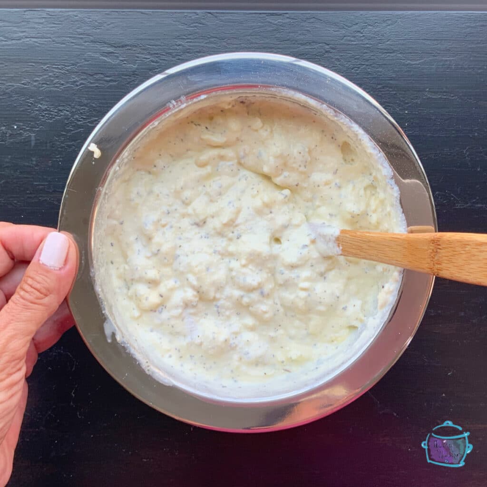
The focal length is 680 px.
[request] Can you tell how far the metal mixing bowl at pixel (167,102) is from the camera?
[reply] 14.6 inches.
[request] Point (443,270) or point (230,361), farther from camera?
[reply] Point (230,361).
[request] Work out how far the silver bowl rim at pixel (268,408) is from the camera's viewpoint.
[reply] 14.9 inches.
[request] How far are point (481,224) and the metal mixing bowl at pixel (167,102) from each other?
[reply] 8.0 inches.
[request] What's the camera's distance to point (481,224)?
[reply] 16.4 inches.
